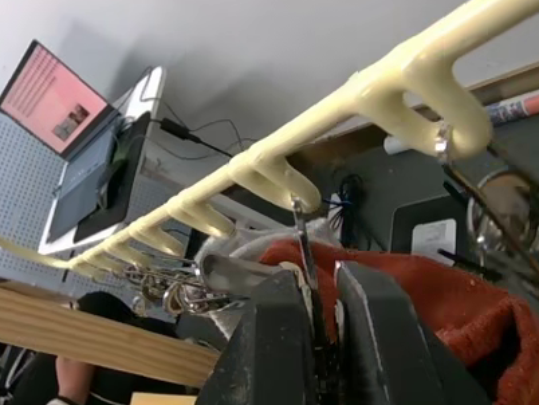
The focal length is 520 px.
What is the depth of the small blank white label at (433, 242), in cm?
111.3
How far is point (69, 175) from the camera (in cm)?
140.9
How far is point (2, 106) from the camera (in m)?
1.389
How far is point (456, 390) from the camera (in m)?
0.067
